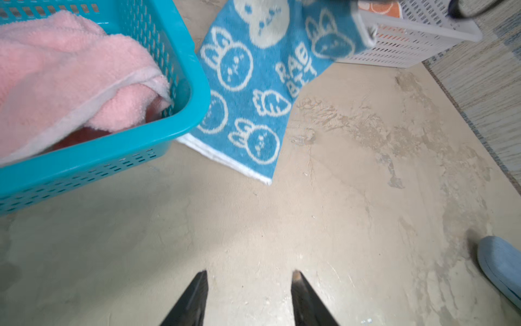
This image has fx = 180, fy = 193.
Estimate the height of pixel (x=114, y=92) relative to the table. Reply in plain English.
It's 10.9 centimeters up.

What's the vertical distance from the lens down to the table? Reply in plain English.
It's 21.2 centimeters up.

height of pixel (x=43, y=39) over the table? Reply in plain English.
It's 7.6 centimeters up.

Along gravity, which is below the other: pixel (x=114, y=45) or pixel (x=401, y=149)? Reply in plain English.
It's pixel (x=401, y=149).

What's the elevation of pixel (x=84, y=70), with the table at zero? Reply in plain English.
Its height is 11.9 centimeters.

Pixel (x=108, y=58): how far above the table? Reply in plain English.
It's 11.9 centimeters up.

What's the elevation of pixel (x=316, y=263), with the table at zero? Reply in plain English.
Its height is 0.0 centimeters.

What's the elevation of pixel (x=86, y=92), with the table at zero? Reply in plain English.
Its height is 11.4 centimeters.

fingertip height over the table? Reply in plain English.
The drop is 10.9 centimeters.

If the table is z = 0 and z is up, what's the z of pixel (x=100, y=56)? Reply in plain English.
Its height is 12.0 centimeters.

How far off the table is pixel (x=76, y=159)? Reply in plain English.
It's 10.6 centimeters up.

